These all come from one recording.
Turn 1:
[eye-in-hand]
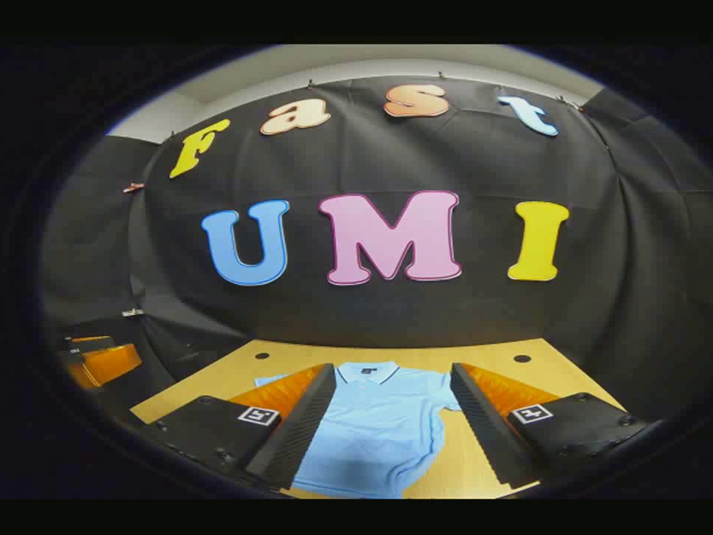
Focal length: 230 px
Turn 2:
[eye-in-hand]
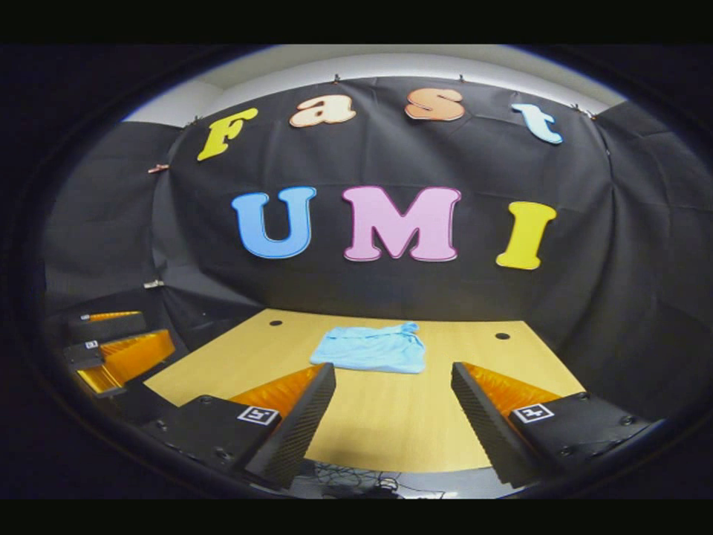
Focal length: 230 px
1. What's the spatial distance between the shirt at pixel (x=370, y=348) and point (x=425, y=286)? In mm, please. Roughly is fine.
313 mm
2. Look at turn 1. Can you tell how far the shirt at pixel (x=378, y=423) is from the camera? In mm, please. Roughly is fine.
371 mm
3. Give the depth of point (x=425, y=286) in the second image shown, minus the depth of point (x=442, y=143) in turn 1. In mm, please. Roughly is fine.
332 mm
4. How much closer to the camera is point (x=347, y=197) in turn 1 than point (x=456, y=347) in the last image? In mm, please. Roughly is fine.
116 mm
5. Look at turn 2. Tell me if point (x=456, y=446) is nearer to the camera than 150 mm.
no
